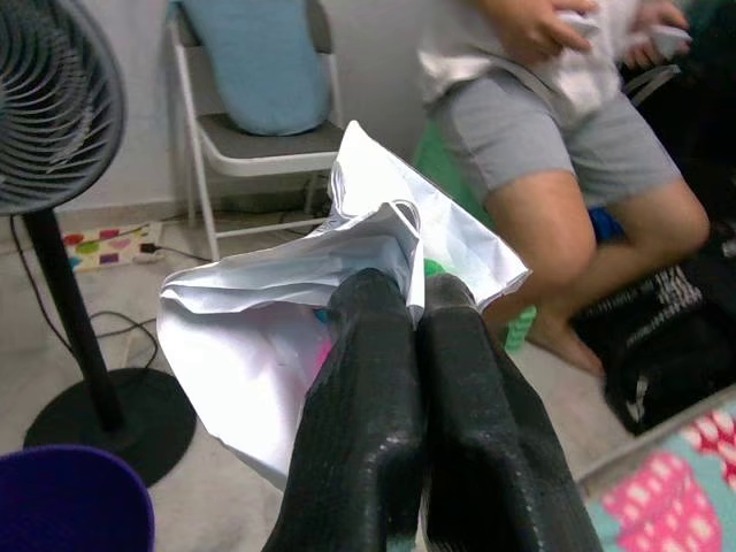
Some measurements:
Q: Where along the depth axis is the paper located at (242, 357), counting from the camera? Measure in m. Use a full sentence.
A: The paper located at (242, 357) lies at roughly 0.122 m from the camera.
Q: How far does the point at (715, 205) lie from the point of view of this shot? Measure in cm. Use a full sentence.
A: The point at (715, 205) sits 93.0 cm from the camera.
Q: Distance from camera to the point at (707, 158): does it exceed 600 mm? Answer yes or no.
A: Yes
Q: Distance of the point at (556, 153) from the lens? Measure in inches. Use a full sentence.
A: The point at (556, 153) is at a depth of 27.7 in.
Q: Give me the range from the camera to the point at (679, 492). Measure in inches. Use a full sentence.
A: Seen from the camera, the point at (679, 492) lies at a depth of 16.3 in.
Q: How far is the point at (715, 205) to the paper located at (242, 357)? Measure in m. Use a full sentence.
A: The real-world distance between the point at (715, 205) and the paper located at (242, 357) is approximately 1.099 m.
